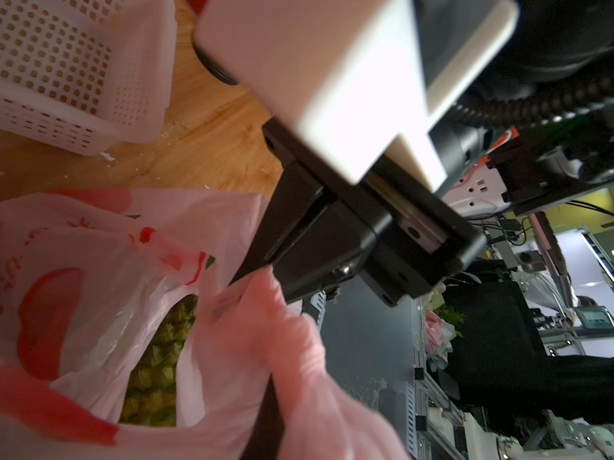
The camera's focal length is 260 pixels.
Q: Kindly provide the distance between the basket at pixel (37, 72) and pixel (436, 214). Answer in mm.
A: 426 millimeters.
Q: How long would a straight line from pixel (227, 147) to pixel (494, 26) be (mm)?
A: 460 millimeters.
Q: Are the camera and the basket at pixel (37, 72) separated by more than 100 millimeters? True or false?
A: True.
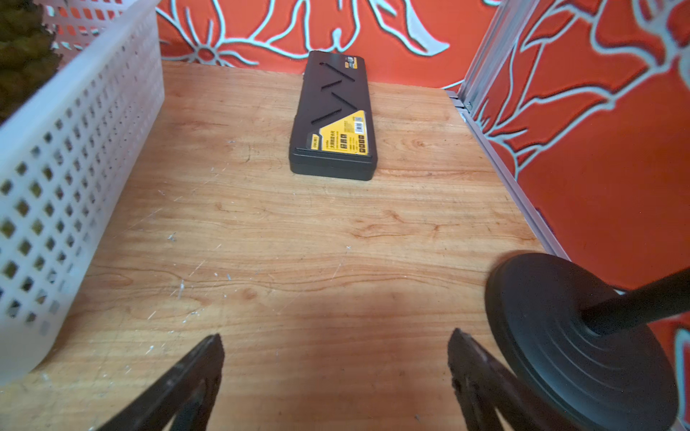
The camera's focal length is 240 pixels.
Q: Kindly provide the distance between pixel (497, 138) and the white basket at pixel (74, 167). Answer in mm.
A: 493 millimeters.
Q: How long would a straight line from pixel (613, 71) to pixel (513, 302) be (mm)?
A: 255 millimeters.
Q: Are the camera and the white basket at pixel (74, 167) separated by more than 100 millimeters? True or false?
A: True.
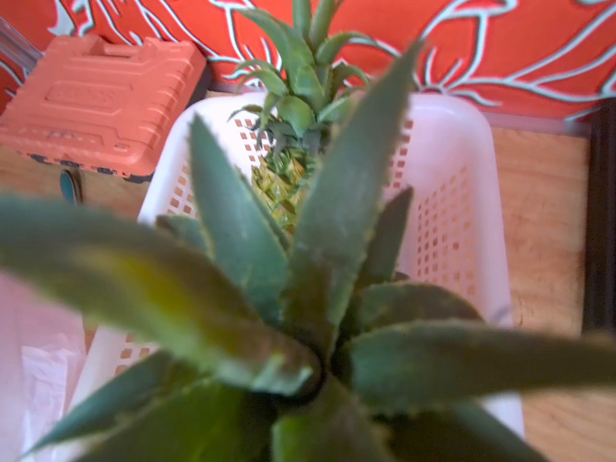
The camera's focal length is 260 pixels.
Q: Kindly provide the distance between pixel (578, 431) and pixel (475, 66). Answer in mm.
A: 327 millimeters.
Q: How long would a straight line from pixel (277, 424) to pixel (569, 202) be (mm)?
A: 341 millimeters.
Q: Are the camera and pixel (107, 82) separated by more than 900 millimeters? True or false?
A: False.
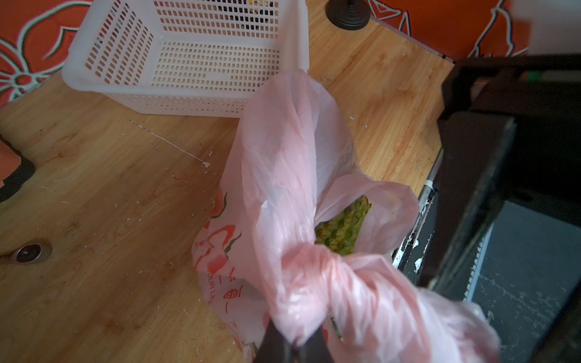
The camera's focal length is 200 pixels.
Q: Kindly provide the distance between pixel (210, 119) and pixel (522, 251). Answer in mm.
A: 601 millimeters.
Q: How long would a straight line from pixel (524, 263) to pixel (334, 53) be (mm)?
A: 525 millimeters.
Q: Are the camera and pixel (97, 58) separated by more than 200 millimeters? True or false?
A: True.
